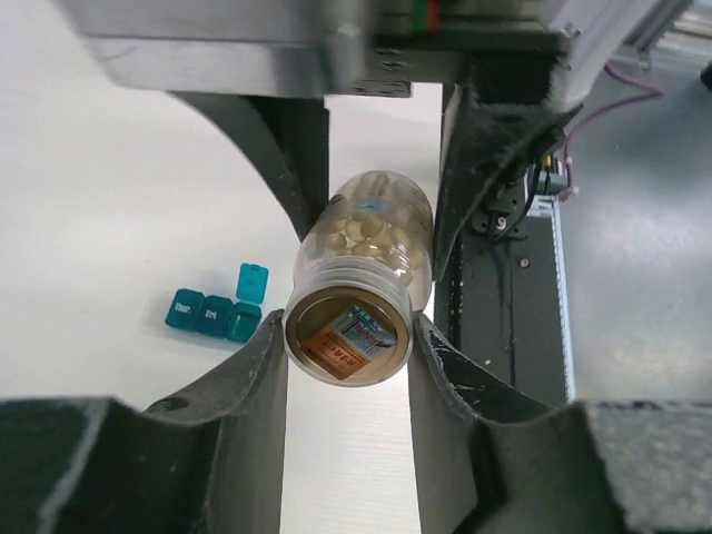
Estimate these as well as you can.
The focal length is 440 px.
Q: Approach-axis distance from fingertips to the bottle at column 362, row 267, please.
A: Estimated 0.7 cm.
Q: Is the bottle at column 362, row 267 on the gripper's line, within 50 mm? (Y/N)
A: Y
